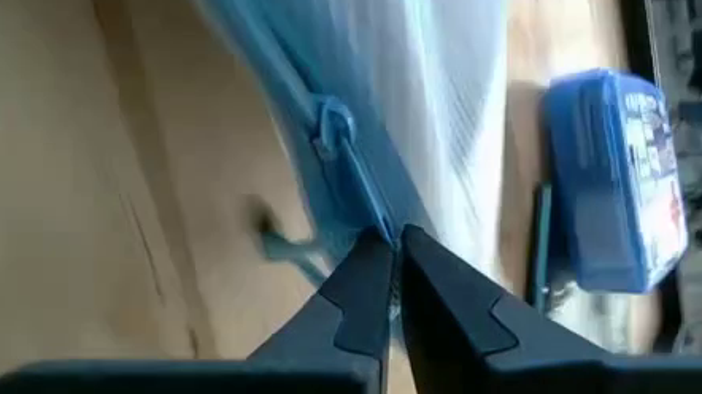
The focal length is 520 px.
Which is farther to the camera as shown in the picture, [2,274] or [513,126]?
[513,126]

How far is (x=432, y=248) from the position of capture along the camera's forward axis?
9.3cm

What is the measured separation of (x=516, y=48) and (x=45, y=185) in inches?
10.65

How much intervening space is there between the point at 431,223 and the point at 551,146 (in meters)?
0.258

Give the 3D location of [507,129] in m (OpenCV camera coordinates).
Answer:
(0.090, -0.039, 0.295)

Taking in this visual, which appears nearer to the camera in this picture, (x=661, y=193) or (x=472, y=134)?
(x=472, y=134)

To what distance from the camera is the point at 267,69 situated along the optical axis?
0.097 meters

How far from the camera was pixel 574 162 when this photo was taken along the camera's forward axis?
1.049 ft

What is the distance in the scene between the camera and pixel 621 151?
0.304 metres

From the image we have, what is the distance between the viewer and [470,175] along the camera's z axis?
133mm

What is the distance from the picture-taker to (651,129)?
35.0cm

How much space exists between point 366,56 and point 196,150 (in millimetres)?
66

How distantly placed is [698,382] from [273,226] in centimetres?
14.1

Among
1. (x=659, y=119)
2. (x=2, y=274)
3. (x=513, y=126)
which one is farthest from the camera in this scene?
(x=659, y=119)

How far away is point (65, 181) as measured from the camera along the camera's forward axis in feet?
0.397

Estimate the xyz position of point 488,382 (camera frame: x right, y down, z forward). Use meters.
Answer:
(0.015, 0.020, 0.057)

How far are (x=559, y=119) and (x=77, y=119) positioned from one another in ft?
0.934

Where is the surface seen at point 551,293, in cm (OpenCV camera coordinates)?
(12.4, 5.9, 32.1)

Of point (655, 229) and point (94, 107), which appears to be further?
point (655, 229)

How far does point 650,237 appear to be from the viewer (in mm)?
314

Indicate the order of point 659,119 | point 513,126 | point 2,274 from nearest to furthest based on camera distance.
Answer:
1. point 2,274
2. point 513,126
3. point 659,119

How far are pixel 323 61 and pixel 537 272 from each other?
0.253 meters

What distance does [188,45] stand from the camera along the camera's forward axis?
144 millimetres
